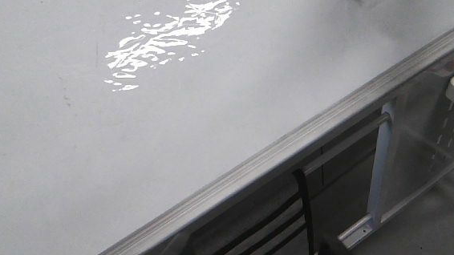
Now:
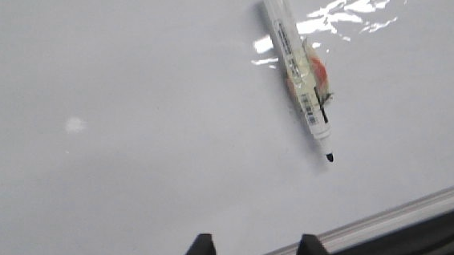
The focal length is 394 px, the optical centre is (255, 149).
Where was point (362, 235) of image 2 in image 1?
[184, 218]
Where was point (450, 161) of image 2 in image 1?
[252, 126]
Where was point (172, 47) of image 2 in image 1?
out of view
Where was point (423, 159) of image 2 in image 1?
[227, 128]
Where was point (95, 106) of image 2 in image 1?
out of view
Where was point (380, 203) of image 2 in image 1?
[195, 181]
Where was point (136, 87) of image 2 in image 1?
out of view
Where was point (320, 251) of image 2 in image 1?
on the gripper
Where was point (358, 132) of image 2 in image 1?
[153, 113]
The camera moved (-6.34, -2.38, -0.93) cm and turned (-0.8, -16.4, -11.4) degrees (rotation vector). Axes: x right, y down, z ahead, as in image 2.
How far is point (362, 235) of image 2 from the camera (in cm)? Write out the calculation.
Same point in image 1: (184, 218)
Lens distortion: small
Corrected for the turn = (184, 218) rotated by (0.8, 16.4, 11.4) degrees = (285, 207)
Parallax in x = 285 - 362 = -77 px
Pixels from centre = 285 - 255 = 30 px
Depth = (focal length * move right - pixels from centre * move ahead) / parallax = (394 * (-6.34) - 30 * (-0.93)) / (-77) = (-2497.96 - (-27.9)) / (-77) = -2470.06 / (-77) = 32.1 cm
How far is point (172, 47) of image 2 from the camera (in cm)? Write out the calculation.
Same point in image 1: out of view, so can't triangulate
Depth ~ 28.8 cm
